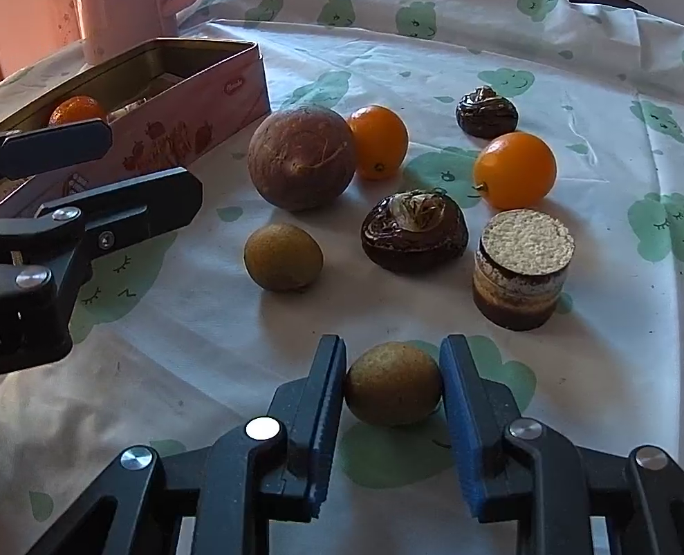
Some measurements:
Query: Say which is more distant from the camera: the surface at x=80, y=102 or the big brown-red fruit @ x=301, y=157. Tell me briefly.
Result: The surface at x=80, y=102 is farther.
Query: Say which is more distant from the camera: the surface at x=483, y=160 or the surface at x=173, y=378. Tell me briefly.
Result: The surface at x=483, y=160 is farther.
Query: Say which is more distant from the camera: the surface at x=592, y=304 or the small yellow-brown fruit @ x=393, y=384. Tell me briefly.
Result: The surface at x=592, y=304 is farther.
Query: Say which is more distant from the camera: the round layered cake @ x=524, y=268 or the surface at x=103, y=164. Tell me briefly.
Result: The surface at x=103, y=164 is farther.
